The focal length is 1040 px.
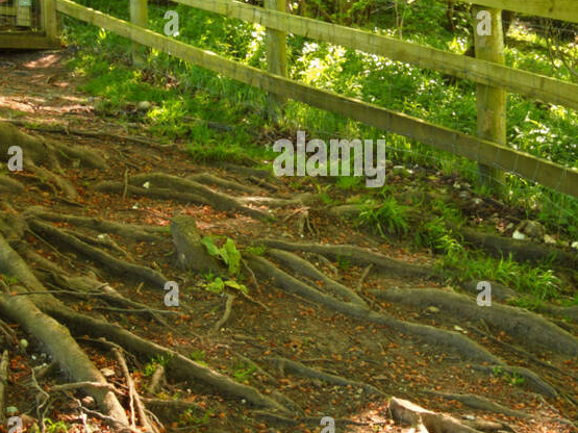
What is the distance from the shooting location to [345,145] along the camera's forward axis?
8461 mm

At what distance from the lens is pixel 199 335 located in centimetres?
551

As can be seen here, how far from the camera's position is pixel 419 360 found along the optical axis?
5.76m

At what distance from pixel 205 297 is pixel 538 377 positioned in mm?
1914

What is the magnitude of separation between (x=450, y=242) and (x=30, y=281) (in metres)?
3.00

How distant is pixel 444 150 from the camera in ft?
26.3

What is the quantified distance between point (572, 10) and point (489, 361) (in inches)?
104

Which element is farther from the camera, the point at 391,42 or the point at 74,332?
the point at 391,42

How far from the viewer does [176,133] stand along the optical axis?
9.05 metres

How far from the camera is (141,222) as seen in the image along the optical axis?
687 centimetres

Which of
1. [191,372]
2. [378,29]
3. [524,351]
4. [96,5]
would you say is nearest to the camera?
[191,372]

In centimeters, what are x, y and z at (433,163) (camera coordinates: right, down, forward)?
(116, -42, 823)

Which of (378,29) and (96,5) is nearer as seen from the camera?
(378,29)

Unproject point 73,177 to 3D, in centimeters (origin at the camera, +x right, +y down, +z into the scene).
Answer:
(-149, -27, 726)

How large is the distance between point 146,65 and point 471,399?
272 inches

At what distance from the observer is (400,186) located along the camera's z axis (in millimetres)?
7979

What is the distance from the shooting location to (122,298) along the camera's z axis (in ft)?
18.2

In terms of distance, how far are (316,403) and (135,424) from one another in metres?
1.05

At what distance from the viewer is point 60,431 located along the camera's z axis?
428 centimetres

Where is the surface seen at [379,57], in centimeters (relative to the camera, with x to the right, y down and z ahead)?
(82, -144, 937)

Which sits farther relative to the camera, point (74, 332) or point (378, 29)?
point (378, 29)

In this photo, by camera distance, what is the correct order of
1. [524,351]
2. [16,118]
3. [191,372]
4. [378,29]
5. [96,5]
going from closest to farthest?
1. [191,372]
2. [524,351]
3. [16,118]
4. [378,29]
5. [96,5]

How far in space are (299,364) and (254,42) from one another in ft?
19.9
